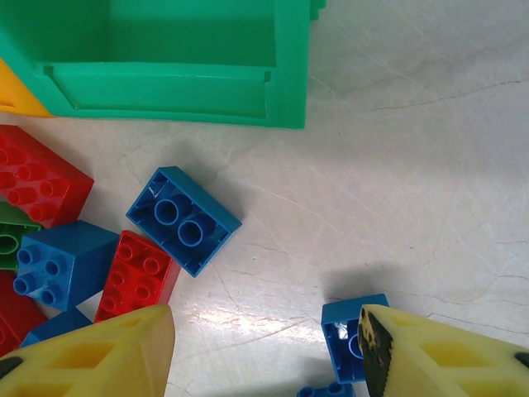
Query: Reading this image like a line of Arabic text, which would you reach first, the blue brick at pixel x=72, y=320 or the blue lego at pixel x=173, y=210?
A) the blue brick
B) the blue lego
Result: B) the blue lego
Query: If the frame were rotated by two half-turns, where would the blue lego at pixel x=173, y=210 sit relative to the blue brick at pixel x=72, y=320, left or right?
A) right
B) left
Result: A) right
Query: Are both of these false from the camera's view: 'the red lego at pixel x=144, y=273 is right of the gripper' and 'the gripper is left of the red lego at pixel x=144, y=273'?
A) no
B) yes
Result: B) yes
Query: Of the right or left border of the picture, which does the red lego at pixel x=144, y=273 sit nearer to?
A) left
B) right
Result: A) left
